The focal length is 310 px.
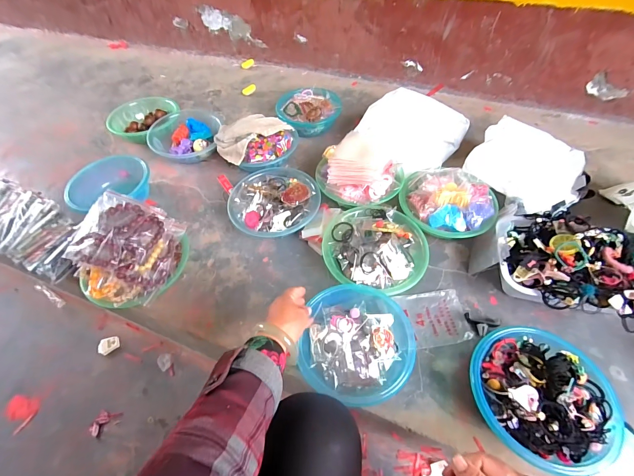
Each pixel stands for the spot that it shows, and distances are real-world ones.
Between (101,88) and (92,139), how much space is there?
1.225 ft

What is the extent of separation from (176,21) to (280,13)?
1.785 ft

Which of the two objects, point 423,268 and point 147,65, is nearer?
point 423,268

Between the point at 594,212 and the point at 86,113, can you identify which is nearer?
the point at 594,212

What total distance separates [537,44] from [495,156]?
49.2cm

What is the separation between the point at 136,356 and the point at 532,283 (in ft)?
3.216

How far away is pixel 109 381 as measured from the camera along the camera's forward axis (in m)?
0.810

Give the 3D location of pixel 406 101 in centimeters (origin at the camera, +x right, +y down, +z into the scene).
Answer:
(29.9, -45.6, 105.1)

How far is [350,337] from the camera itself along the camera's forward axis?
0.599 m

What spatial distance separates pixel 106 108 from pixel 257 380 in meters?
1.365

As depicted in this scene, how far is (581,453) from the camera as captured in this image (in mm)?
486

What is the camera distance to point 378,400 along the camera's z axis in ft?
1.918

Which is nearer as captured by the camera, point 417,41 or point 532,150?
point 532,150

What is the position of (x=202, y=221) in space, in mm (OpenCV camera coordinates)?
(-317, -47, 870)

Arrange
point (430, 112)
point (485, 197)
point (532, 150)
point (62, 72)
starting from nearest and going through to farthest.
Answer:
point (485, 197)
point (532, 150)
point (430, 112)
point (62, 72)

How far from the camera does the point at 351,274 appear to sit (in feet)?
2.290

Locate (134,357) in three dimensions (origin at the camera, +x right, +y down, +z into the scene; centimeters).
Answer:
(-49.1, 32.0, 84.4)

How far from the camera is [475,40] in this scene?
1099 mm

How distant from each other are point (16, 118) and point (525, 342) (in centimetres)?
181.5

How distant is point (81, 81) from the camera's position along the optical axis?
4.538 ft

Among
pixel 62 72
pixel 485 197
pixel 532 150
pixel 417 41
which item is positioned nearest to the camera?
pixel 485 197

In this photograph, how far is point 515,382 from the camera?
0.553 meters

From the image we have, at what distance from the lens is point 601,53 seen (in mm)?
1002
